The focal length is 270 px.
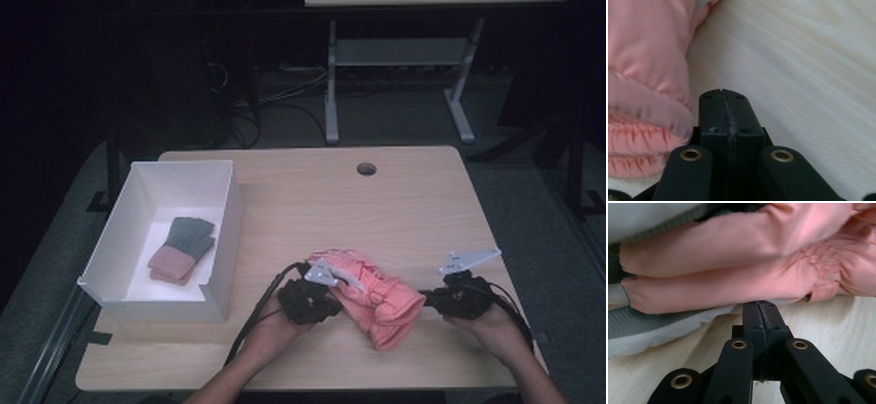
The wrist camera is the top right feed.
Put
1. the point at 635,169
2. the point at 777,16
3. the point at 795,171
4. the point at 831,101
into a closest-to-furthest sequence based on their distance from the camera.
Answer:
the point at 795,171 < the point at 635,169 < the point at 831,101 < the point at 777,16

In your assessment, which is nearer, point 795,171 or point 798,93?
point 795,171

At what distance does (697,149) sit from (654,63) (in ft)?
0.091

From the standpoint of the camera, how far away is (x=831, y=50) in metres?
0.159

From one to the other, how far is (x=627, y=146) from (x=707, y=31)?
9.6 centimetres

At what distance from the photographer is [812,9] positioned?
170mm

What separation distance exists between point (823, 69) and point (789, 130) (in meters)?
0.040

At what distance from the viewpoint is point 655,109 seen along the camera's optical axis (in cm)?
7.6

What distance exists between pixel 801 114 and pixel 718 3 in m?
0.087

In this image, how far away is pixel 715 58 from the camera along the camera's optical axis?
156 mm

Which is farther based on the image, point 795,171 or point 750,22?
point 750,22

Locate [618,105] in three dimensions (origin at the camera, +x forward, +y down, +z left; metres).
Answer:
(0.070, 0.001, 0.034)

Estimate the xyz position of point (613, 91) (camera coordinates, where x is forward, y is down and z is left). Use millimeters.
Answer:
(68, -2, 35)

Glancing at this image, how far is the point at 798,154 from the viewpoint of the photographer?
75 millimetres

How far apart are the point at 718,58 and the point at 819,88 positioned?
0.057 metres

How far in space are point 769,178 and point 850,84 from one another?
10.1cm

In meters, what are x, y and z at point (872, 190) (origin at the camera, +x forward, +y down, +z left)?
(0.131, 0.040, -0.056)

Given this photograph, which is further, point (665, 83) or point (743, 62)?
point (743, 62)

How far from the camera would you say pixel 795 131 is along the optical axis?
141 millimetres

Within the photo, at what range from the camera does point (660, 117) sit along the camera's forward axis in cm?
7.8

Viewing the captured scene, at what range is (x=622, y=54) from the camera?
6.9cm

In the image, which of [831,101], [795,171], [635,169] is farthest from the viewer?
[831,101]

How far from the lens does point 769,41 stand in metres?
0.161
